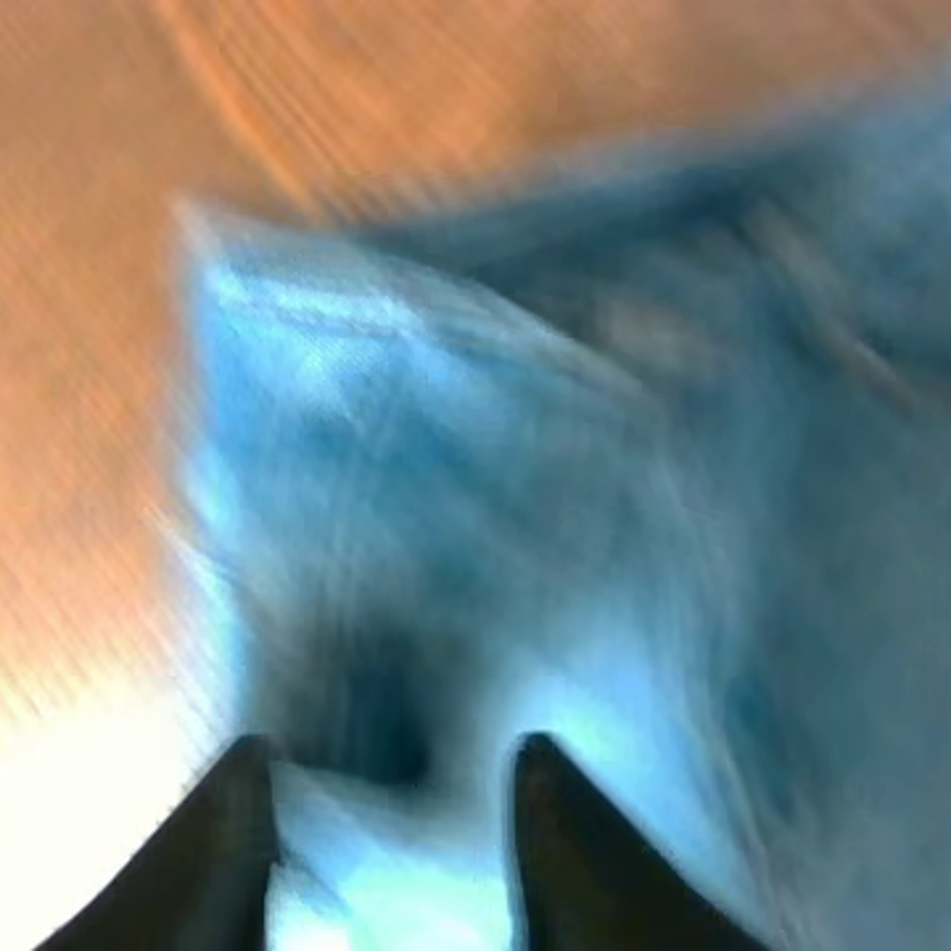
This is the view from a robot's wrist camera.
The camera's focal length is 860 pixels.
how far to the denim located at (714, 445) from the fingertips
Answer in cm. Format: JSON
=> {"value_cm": 20.9}
